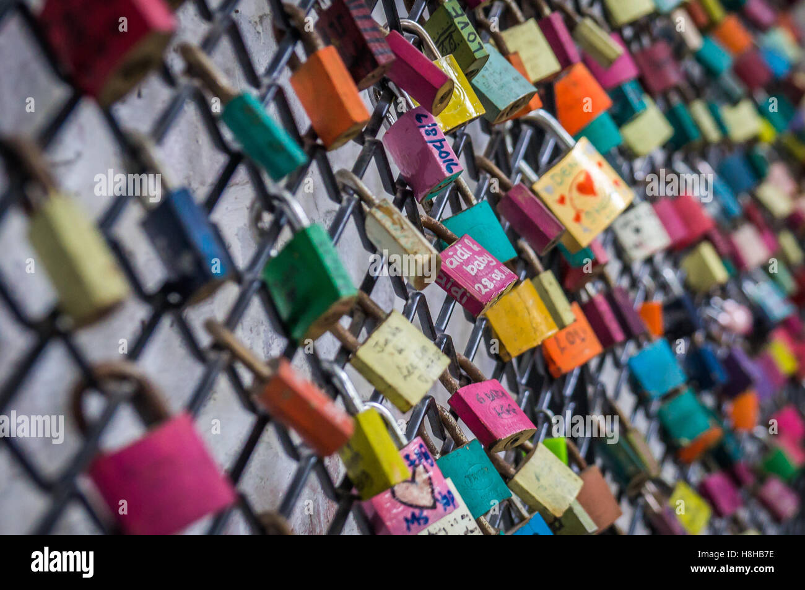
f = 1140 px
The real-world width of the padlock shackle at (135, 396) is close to 1 inch.
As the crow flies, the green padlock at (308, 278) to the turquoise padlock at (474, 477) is 6 inches.
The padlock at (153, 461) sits 15 inches from the camera.
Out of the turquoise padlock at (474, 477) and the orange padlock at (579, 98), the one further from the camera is the orange padlock.
